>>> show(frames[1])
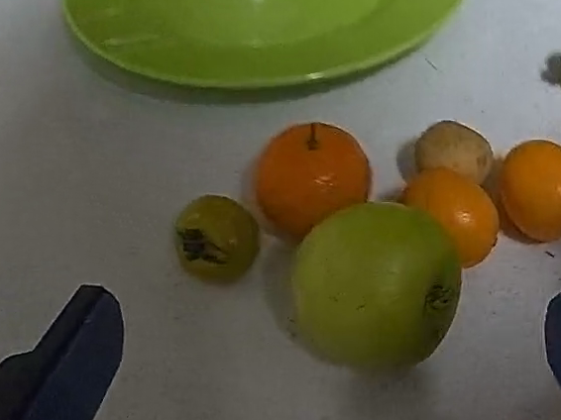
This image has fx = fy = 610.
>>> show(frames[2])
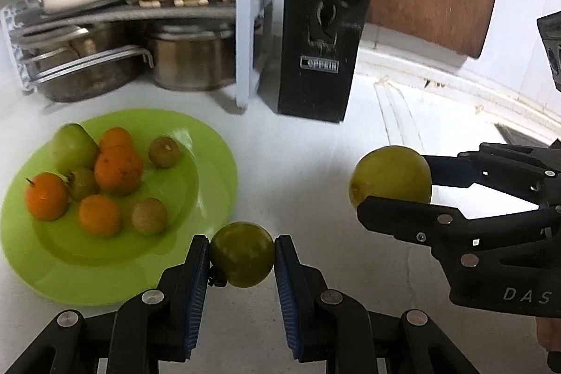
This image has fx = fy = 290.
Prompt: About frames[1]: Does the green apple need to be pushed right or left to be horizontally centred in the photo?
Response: left

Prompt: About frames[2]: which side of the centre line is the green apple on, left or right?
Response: left

